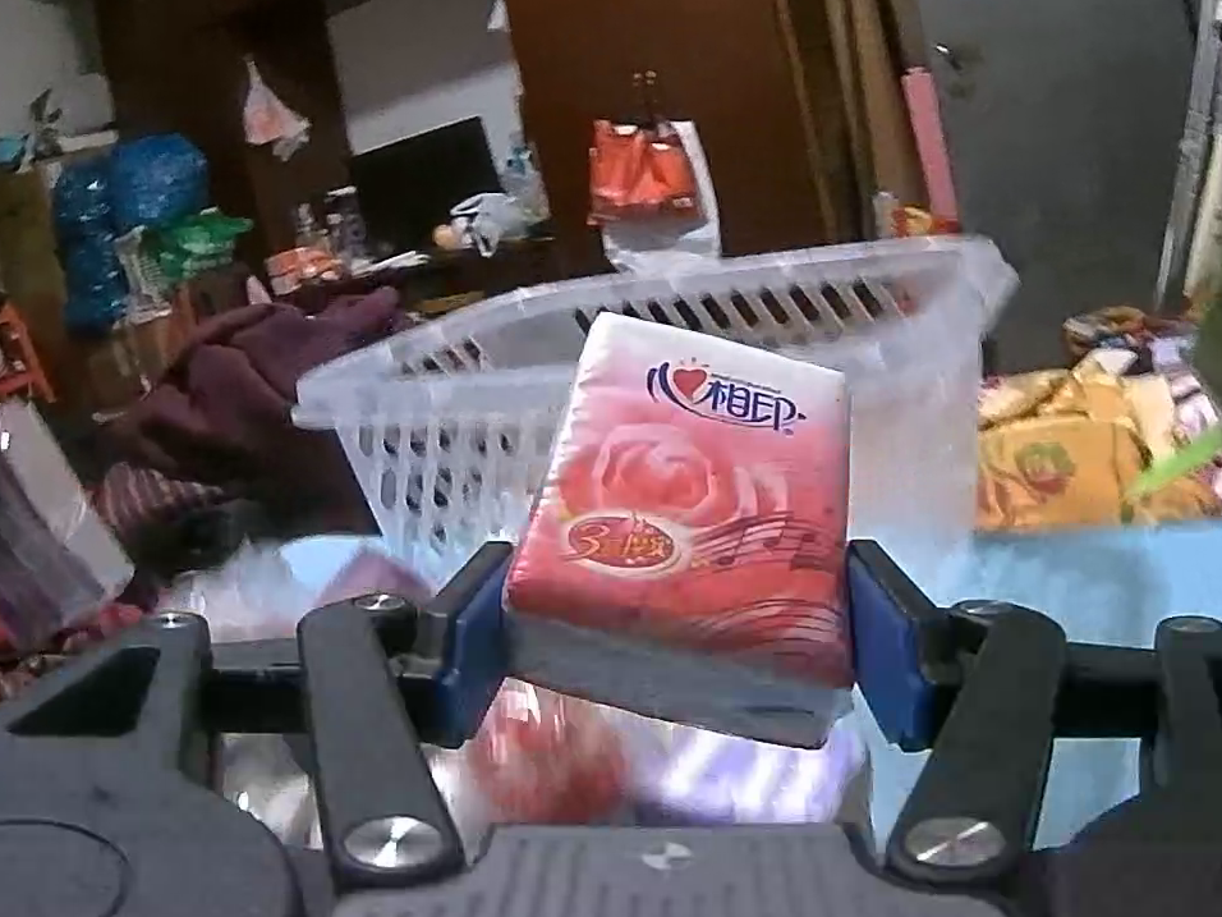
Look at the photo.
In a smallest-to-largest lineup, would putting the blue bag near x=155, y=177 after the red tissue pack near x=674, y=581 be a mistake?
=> no
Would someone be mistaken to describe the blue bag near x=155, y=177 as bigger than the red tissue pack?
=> no
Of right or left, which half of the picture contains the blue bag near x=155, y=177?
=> left
